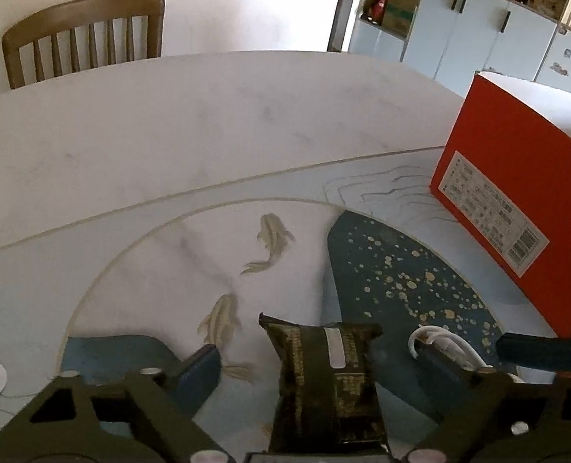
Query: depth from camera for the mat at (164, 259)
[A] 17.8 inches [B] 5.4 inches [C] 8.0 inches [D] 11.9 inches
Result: [C] 8.0 inches
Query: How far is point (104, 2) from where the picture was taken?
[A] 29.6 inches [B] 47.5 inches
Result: [A] 29.6 inches
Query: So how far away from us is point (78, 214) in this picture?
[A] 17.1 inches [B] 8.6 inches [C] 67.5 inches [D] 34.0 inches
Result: [B] 8.6 inches
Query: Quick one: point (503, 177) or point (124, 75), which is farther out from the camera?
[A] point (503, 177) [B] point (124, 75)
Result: [B] point (124, 75)
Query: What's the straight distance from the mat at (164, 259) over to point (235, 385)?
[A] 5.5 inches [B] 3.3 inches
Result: [B] 3.3 inches
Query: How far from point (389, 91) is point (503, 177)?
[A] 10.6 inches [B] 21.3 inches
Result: [A] 10.6 inches
